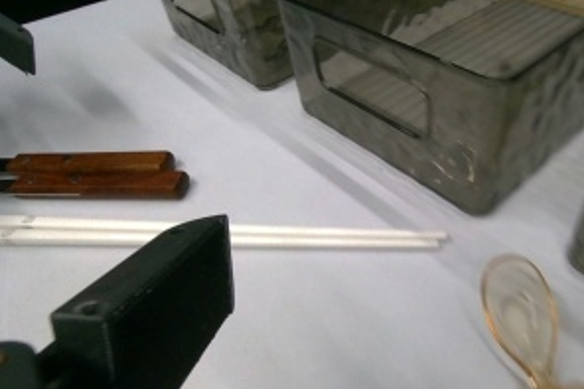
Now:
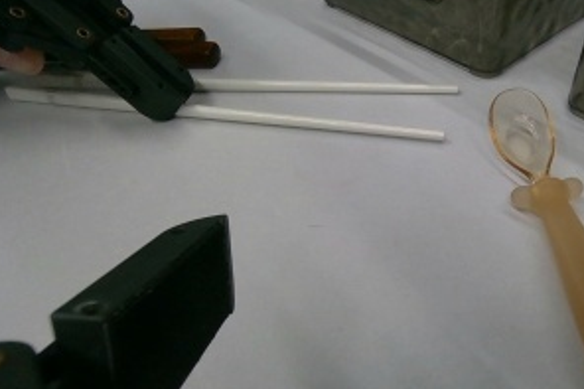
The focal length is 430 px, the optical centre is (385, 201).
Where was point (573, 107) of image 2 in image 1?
[573, 262]
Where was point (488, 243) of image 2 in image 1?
out of view
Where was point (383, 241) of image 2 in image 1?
out of view
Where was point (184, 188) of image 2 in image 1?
hidden
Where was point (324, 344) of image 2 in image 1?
out of view
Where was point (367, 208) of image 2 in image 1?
out of view
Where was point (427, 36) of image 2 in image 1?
[412, 165]
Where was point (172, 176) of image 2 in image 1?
hidden
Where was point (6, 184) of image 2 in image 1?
out of view
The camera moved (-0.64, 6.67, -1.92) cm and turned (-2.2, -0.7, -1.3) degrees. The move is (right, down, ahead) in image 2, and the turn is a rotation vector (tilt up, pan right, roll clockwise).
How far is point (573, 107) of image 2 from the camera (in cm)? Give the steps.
Match in image 1: (573, 262)
Lens distortion: small
With the camera's turn undone = (573, 262) rotated by (2.2, 0.7, 1.3) degrees = (577, 250)
Disparity in y = 250 - 107 = 143 px
Pixels from centre = 250 - 201 = 49 px
Depth = (focal length * move down - pixels from centre * move ahead) / disparity = (430 * 6.67 - 49 * (-1.92)) / 143 = (2868.1 - (-94.08)) / 143 = 2962.18 / 143 = 20.7 cm
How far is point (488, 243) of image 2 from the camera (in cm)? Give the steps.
Match in image 1: out of view, so can't triangulate
Estimated depth ≈ 15.9 cm
